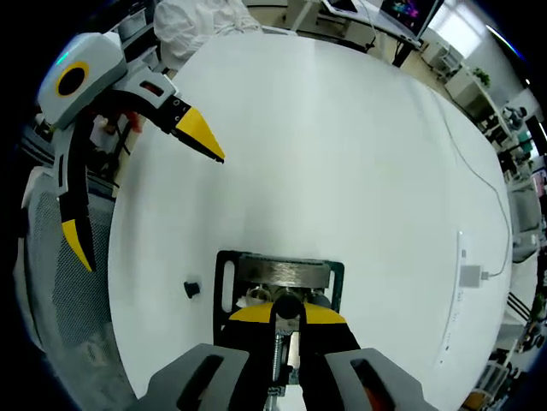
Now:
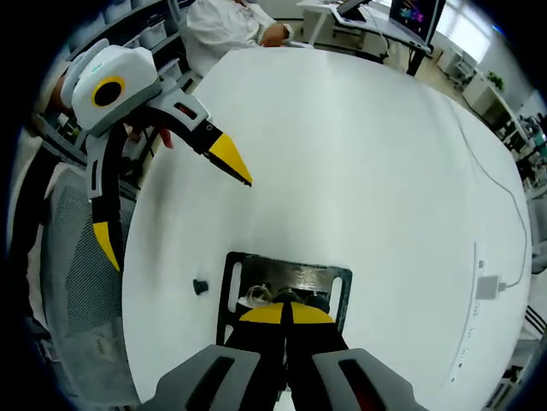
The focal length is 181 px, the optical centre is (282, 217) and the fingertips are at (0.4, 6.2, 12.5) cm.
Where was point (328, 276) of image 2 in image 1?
[325, 272]
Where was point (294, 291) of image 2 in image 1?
[292, 290]
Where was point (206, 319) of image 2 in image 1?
[201, 322]
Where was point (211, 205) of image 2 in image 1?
[193, 199]
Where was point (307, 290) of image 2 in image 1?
[304, 288]
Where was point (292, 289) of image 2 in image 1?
[290, 288]
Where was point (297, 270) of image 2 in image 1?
[294, 267]
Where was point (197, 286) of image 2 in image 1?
[188, 288]
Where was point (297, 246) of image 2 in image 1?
[287, 241]
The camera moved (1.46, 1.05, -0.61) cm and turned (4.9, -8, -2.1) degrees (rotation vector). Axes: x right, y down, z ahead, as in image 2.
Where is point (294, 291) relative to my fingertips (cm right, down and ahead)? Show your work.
Match in image 1: (292, 290)
Lens distortion: small
With the camera's turn undone = (292, 290) rotated by (-4.9, 8, 2.1) degrees = (315, 311)
Shift in x = 315 - 294 = 21 px
Pixels from centre = 315 - 282 = 33 px
Depth = (focal length · move right - pixels from centre · move ahead) / shift = (181 · 1.46 - 33 · (-0.61)) / 21 = (264.26 - (-20.13)) / 21 = 284.39 / 21 = 13.5 cm
Right of the camera ≈ 0.9 cm
Down from the camera ≈ 5.9 cm
From the fingertips = (right, down, depth) - fingertips = (0.9, 5.9, 13.5) - (0.4, 6.2, 12.5) = (0.5, -0.3, 1.0) cm
Between the fingers? maybe
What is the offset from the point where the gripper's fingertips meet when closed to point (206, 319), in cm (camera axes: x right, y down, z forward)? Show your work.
Match in image 1: (201, 322)
Lens distortion: too large to triangulate
Depth ≈ 17.2 cm
Right of the camera ≈ -8.8 cm
Down from the camera ≈ 11.8 cm
From the fingertips = (right, down, depth) - fingertips = (-8.8, 11.8, 17.2) - (0.4, 6.2, 12.5) = (-9.2, 5.6, 4.7) cm
Between the fingers? no
